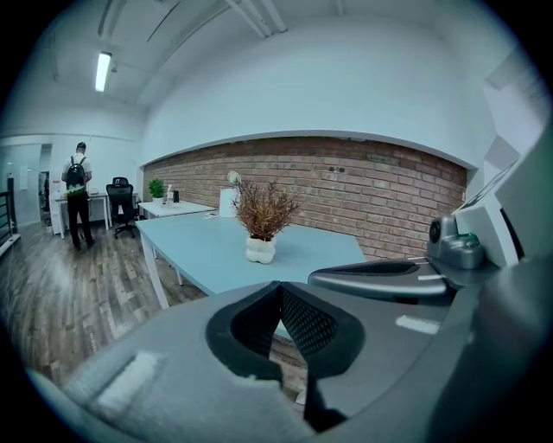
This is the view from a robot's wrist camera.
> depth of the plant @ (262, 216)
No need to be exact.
14 inches
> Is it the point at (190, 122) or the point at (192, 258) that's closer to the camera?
the point at (192, 258)
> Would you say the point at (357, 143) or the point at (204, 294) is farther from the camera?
the point at (204, 294)
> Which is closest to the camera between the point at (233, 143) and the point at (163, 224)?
the point at (163, 224)
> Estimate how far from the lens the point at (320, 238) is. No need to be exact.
28 inches
